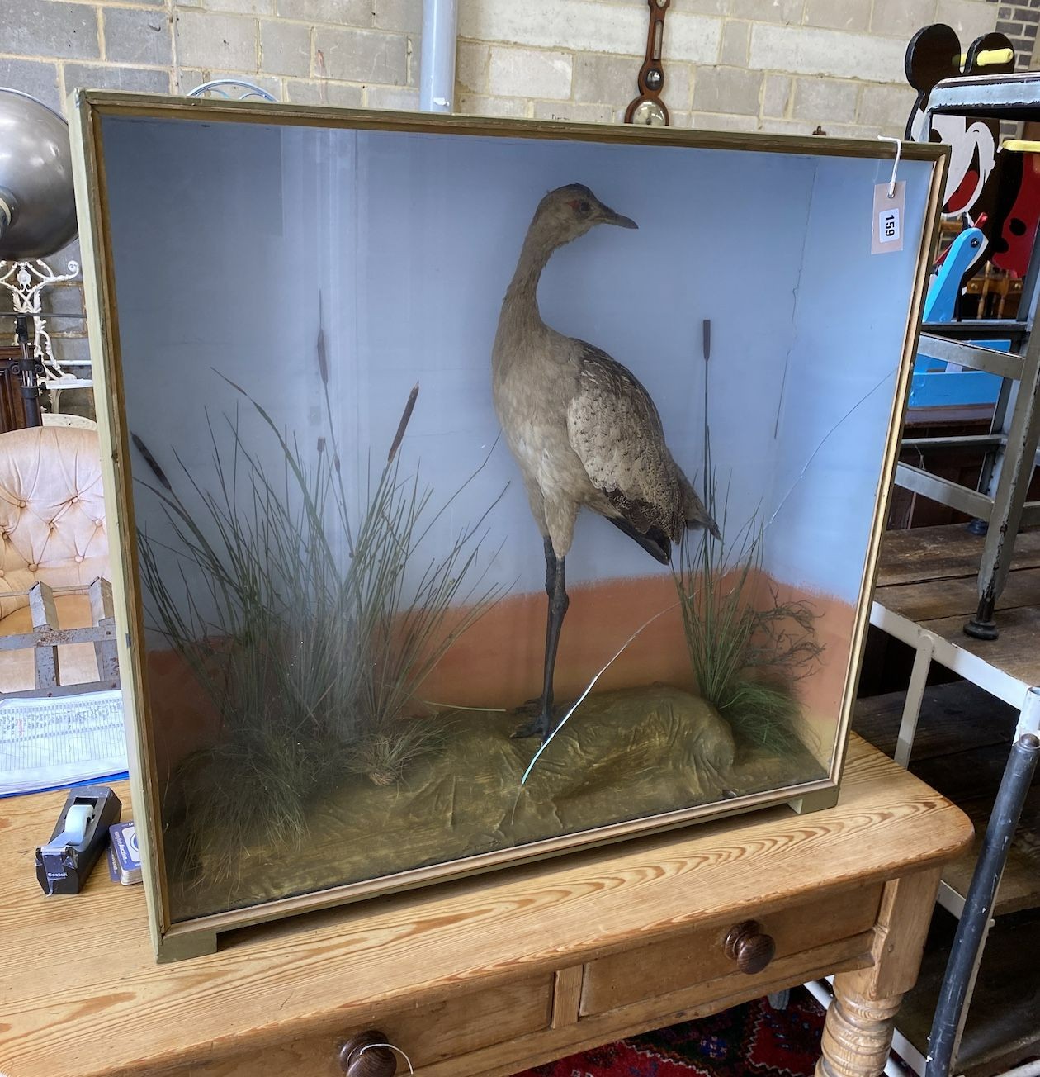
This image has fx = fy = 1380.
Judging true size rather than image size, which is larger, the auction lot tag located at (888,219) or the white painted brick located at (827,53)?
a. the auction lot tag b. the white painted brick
b.
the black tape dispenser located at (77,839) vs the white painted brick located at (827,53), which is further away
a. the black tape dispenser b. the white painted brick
b.
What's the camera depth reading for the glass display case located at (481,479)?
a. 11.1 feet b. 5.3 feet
b.
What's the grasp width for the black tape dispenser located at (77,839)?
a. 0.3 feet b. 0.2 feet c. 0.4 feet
b.
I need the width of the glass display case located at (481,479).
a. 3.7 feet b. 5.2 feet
a.
